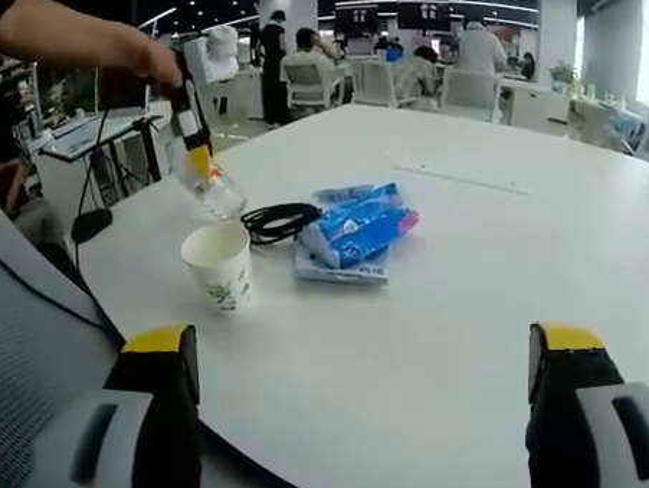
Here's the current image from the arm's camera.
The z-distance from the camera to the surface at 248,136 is 364 centimeters.
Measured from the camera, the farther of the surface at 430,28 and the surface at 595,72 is the surface at 595,72.
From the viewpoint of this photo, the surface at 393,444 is 19 centimeters away.
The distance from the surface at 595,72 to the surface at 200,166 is 635 centimeters.
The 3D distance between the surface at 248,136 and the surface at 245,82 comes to 134 centimeters.
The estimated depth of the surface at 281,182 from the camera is 59 centimeters.
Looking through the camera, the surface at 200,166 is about 37 centimeters away.
